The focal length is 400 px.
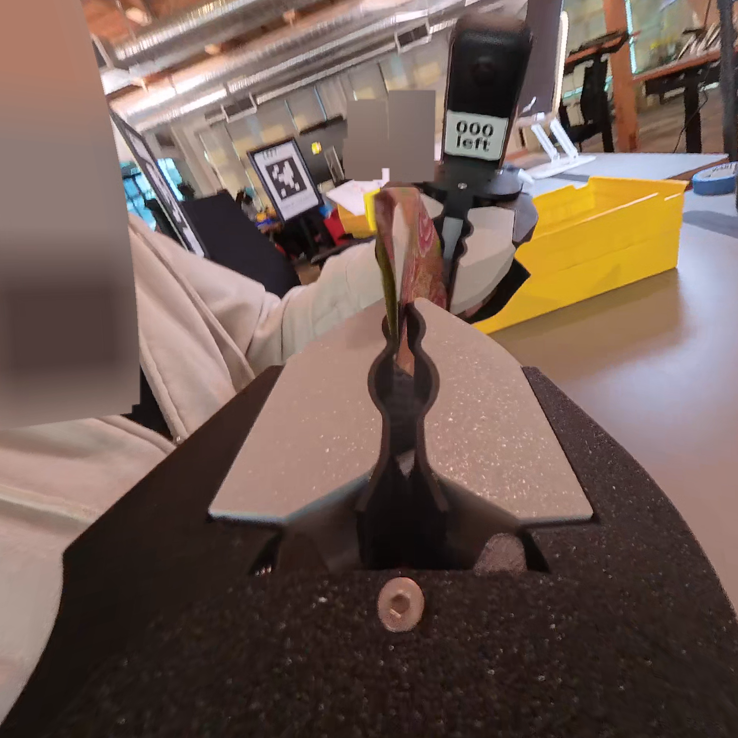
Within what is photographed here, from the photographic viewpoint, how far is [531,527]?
6.4 centimetres

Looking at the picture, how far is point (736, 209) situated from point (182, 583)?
30.56 inches

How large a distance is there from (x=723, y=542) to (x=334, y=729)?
0.263 metres

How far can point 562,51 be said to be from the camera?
0.853m

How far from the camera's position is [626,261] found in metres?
0.442

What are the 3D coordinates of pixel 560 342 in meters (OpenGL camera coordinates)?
(0.213, 0.032, -0.420)

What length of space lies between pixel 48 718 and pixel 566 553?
65 mm

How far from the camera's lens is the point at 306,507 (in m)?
0.069

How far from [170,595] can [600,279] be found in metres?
0.523

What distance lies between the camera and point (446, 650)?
1.94 inches

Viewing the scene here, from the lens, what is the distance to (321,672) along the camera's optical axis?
0.049 metres

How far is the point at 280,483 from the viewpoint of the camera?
7.3 centimetres

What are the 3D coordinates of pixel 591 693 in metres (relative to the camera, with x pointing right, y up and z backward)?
(0.024, -0.035, -0.045)

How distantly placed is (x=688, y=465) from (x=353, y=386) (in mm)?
274

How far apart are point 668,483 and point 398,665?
0.912 feet

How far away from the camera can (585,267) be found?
446 millimetres

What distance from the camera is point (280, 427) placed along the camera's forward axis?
0.083 metres

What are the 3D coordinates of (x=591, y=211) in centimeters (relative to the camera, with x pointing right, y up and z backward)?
(36.4, 25.8, -59.4)
